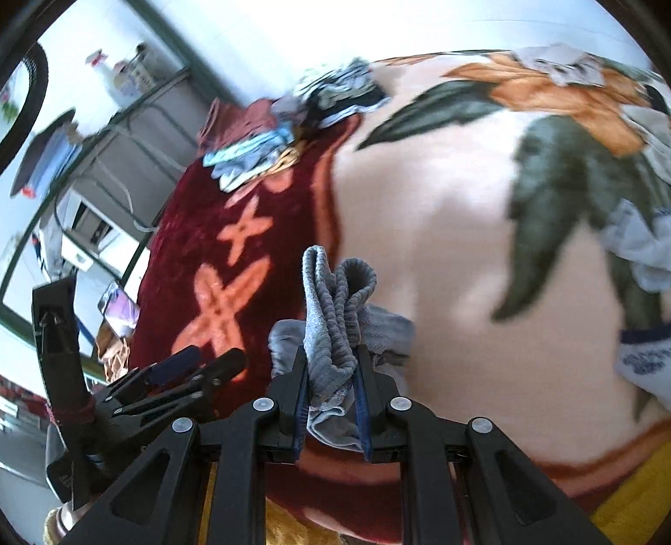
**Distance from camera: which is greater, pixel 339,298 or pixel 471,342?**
Pixel 471,342

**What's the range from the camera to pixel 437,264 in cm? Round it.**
21 cm

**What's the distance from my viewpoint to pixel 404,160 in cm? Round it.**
27 cm

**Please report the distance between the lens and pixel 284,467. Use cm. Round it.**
18 cm

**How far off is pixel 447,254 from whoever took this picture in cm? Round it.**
21 cm

